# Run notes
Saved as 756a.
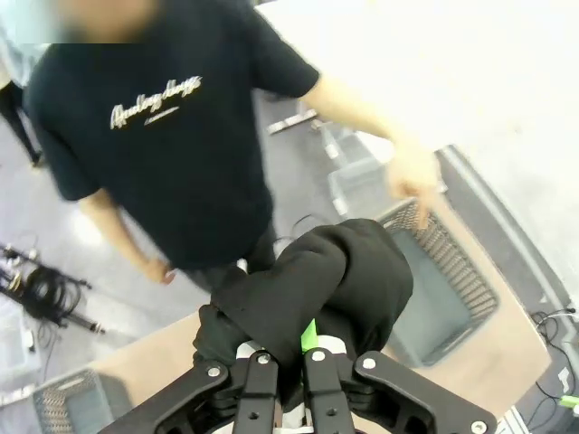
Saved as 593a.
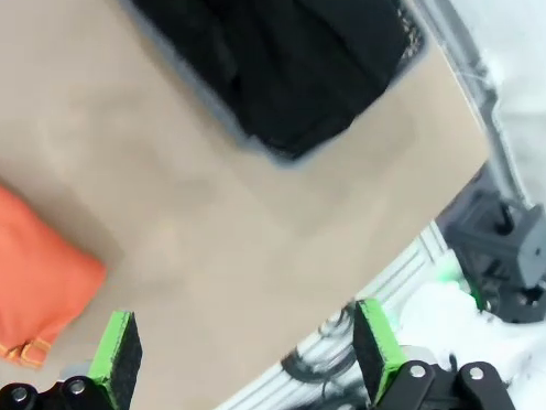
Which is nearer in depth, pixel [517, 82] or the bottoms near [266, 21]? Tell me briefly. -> The bottoms near [266, 21], by the look of it.
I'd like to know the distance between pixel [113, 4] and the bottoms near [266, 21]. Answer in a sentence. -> My estimate is 23 centimeters.
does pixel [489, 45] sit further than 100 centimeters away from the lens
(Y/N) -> Y
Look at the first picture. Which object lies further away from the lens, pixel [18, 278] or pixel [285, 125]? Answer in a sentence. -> It would be pixel [285, 125].
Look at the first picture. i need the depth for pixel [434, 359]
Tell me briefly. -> 54 centimeters from the camera.
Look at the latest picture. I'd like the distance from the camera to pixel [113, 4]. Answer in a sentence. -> It's 38 centimeters away.
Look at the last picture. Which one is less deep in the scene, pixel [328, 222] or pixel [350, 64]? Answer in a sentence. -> It looks like pixel [350, 64] is nearer.
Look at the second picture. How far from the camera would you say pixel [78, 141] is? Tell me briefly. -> Roughly 39 centimeters.
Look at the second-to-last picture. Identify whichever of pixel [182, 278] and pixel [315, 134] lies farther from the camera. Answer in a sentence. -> Pixel [315, 134] is more distant.
